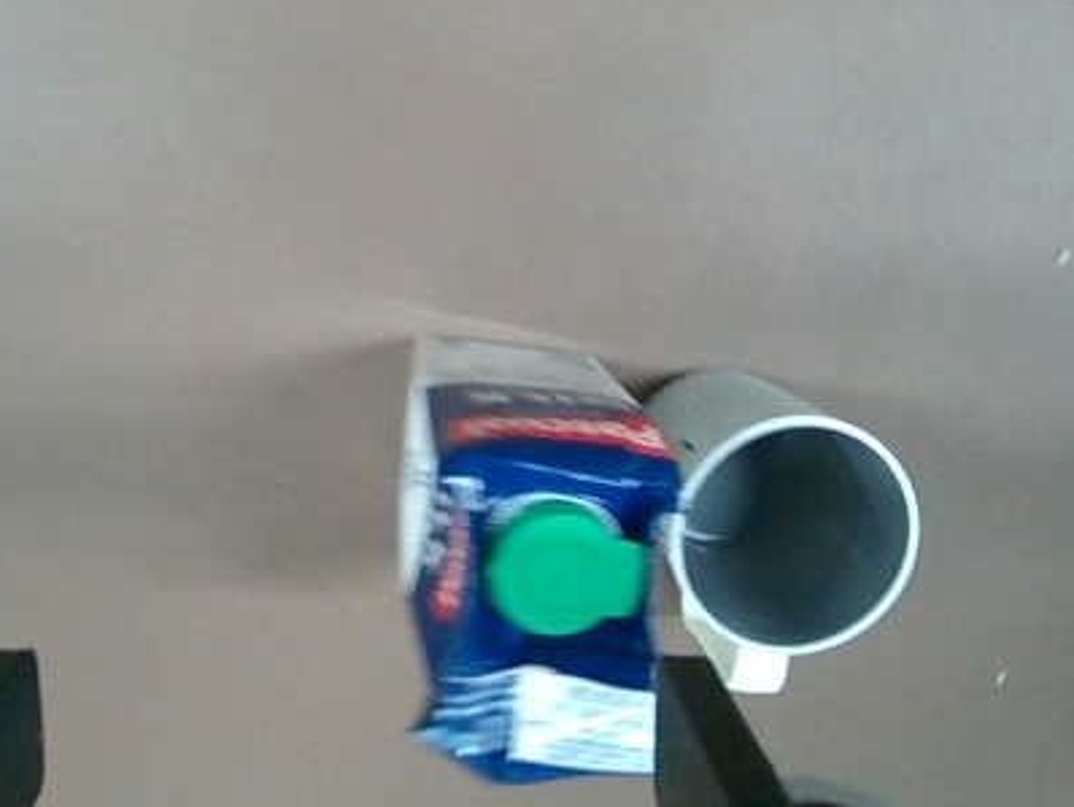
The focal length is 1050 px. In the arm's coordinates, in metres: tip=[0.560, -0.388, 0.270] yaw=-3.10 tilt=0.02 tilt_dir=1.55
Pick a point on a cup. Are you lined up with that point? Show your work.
Cup: pixel (792, 546)
Spot straight below the gripper: (390, 399)
Offset right in the picture ≈ 0.159 m
Offset up in the picture ≈ -0.057 m
Picture right, in the arm's axes = (cos(yaw), sin(yaw)) = (cos(-3.10), sin(-3.10)) = (-0.999, -0.042)
Picture up, in the arm's axes = (-sin(yaw), cos(yaw)) = (0.042, -0.999)
Move = offset right · picture right + offset up · picture up = 0.159 · (-0.999, -0.042) + (-0.057) · (0.042, -0.999) = (-0.161, 0.050) m
Goal = tip + move = (0.560, -0.388) + (-0.161, 0.050) = (0.399, -0.338) m
Distance to move = √((-0.161)² + 0.050²) = 0.169 m
Lined up (within 0.02 m)? 0.169 ≥ 0.02, so no
